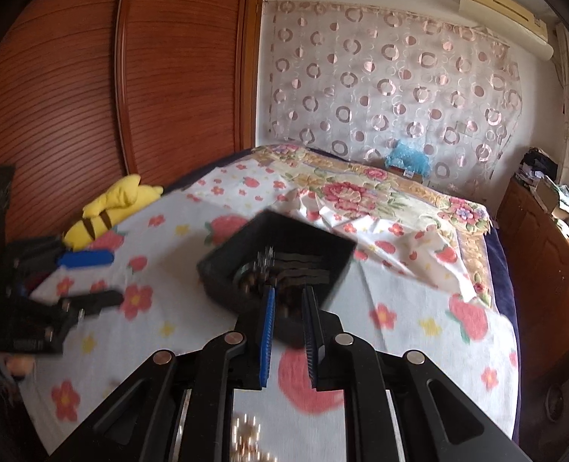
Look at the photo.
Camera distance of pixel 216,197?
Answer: The depth is 84.9cm.
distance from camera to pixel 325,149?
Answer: 206.8cm, roughly.
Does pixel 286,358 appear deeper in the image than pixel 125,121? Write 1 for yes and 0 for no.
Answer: 0
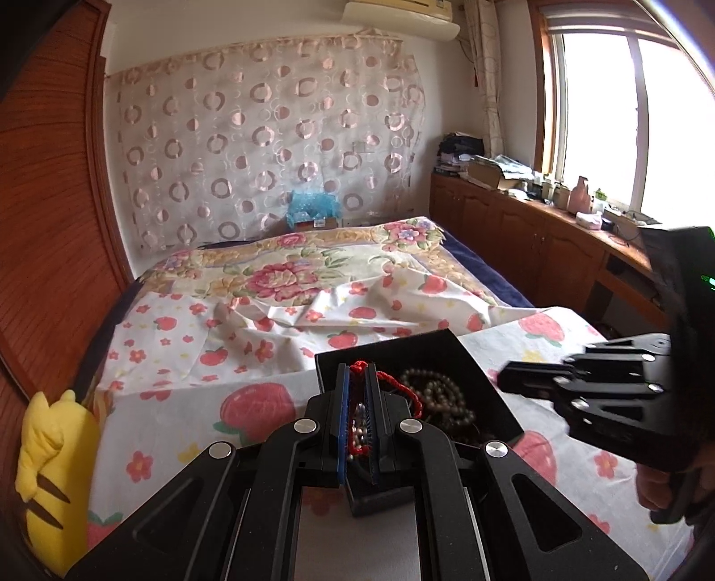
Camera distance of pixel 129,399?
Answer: The depth is 22.6cm.
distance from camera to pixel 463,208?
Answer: 179.7cm, roughly.
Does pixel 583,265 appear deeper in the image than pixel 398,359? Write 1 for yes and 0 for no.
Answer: 1
